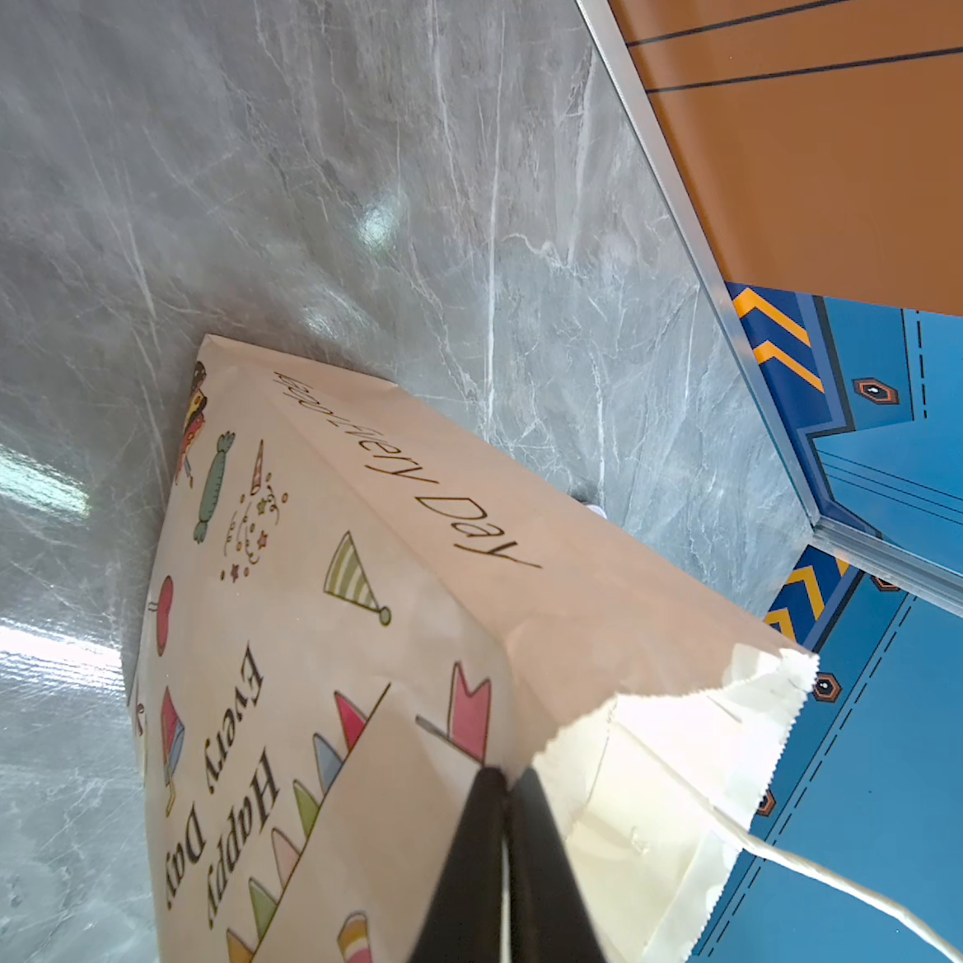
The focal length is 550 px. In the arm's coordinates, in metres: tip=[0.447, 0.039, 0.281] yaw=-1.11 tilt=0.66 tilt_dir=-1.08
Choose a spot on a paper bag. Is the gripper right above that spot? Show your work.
Paper bag: at (404, 620)
Going straight down, the gripper lands at: (208, 419)
Gap right in the image ~ -0.002 m
Gap up in the image ~ 0.014 m (as if seen from straight overhead; perspective puts the point's pixel below the landing spot)
Image right, in the arm's axes = (cos(yaw), sin(yaw)) = (cos(-1.11), sin(-1.11)) = (0.445, -0.896)
Image up, in the arm's axes = (-sin(yaw), cos(yaw)) = (0.896, 0.445)
Move = gap right * image right + gap up * image up = -0.002 * (0.445, -0.896) + 0.014 * (0.896, 0.445) = (0.012, 0.008) m
Goal = tip + move = (0.447, 0.039) + (0.012, 0.008) = (0.459, 0.047) m
Length of the move = sqrt(0.012**2 + 0.008**2) = 0.014 m
Lined up (within 0.02 m)? 0.014 < 0.02, so yes
